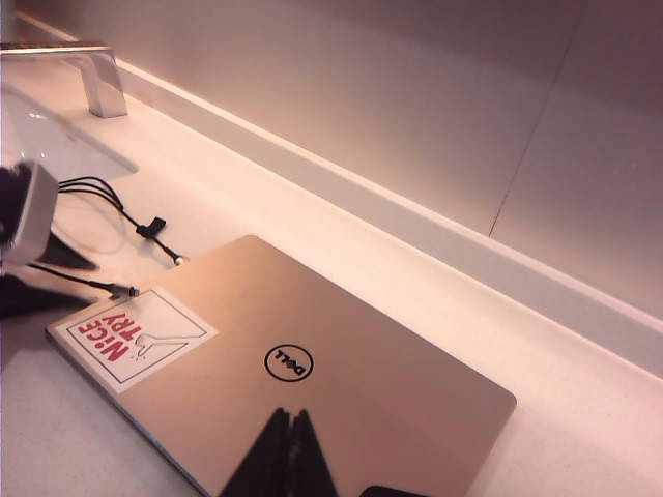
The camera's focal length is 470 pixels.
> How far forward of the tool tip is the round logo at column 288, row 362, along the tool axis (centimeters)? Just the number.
21.5
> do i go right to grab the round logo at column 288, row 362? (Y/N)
N.
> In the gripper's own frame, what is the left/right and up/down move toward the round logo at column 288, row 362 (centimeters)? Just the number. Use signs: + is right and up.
-3.6, -20.0
